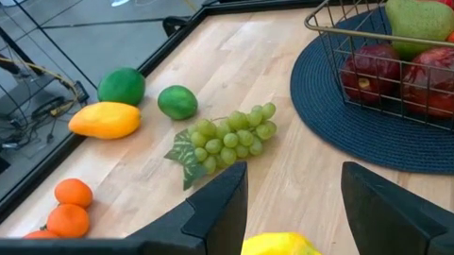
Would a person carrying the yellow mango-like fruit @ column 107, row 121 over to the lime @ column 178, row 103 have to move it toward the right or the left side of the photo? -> right
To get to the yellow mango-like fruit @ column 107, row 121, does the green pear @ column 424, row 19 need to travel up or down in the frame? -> down
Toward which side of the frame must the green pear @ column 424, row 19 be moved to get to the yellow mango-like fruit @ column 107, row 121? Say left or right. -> left
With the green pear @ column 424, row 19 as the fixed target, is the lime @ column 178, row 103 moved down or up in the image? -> up
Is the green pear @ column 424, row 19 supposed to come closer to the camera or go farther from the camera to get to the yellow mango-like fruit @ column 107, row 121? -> farther
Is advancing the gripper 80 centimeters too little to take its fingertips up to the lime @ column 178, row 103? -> nope
